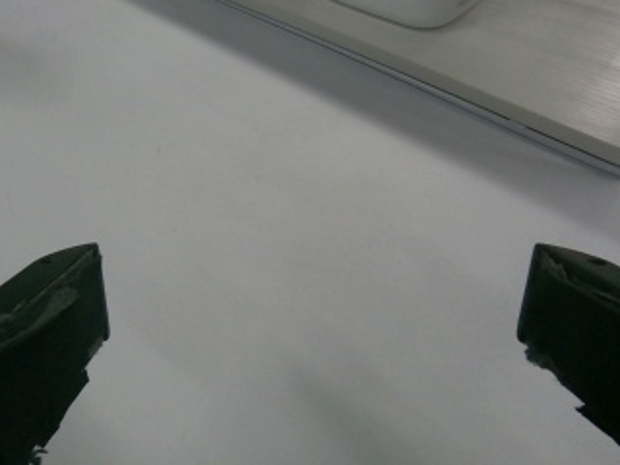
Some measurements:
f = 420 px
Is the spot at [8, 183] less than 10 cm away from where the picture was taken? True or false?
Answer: False.
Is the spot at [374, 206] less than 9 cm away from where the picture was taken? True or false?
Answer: False.
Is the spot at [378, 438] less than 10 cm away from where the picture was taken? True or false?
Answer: False.
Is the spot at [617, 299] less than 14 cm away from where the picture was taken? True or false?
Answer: True.
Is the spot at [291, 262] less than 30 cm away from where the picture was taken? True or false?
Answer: True.
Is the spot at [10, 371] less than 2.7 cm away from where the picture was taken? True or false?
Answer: False.
